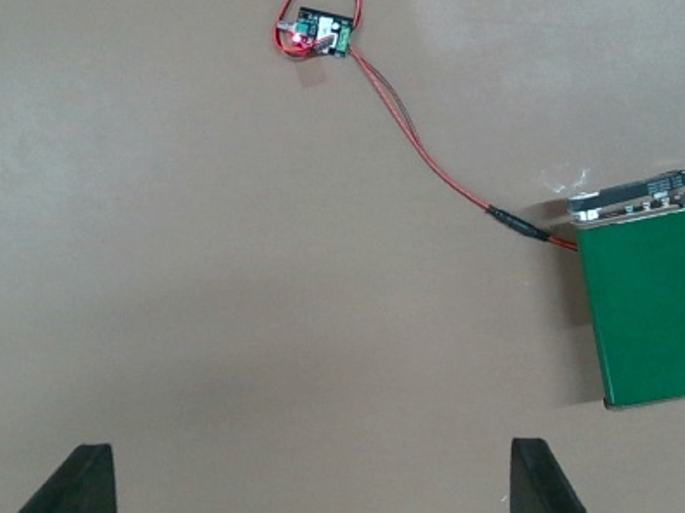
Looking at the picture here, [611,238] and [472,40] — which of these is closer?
[611,238]

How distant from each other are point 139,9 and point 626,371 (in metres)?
0.525

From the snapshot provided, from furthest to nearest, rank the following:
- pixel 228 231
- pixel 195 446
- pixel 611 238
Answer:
pixel 195 446, pixel 228 231, pixel 611 238

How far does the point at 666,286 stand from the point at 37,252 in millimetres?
562

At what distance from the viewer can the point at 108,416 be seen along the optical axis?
0.670 meters

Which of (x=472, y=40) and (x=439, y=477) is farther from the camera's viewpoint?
(x=439, y=477)

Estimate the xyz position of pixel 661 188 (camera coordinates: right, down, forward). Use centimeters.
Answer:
(25.9, -5.6, 53.5)

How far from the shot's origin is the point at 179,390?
658mm

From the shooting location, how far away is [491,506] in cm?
65.0

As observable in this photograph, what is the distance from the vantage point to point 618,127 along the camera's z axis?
577mm

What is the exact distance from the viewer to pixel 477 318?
0.619 metres

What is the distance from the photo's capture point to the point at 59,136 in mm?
624

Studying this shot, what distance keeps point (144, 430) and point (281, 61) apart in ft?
1.237

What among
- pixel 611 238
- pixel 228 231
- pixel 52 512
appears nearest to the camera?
pixel 52 512

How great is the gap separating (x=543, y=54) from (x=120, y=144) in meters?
0.392

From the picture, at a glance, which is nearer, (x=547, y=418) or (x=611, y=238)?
(x=611, y=238)

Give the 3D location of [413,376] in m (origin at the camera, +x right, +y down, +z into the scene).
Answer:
(0.066, 0.111, 0.635)

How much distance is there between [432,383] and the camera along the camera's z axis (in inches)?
24.96

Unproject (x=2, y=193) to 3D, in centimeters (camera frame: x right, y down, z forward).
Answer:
(-32.2, -6.1, 63.9)

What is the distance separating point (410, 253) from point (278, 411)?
19.7cm

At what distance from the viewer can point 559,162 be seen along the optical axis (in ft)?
1.926

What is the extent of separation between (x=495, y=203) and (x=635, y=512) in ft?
1.050

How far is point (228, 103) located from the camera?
60.5 cm
